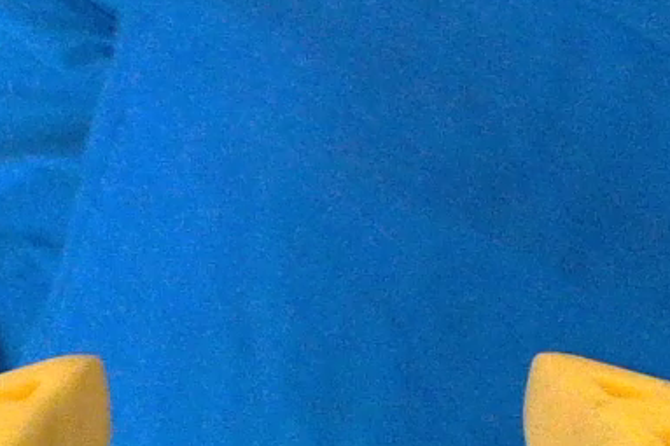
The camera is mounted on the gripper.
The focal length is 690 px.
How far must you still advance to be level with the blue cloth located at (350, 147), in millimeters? Around 112 mm forward.
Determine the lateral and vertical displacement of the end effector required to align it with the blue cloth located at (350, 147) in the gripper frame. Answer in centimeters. You'd move 1.1 cm right and 2.1 cm down.
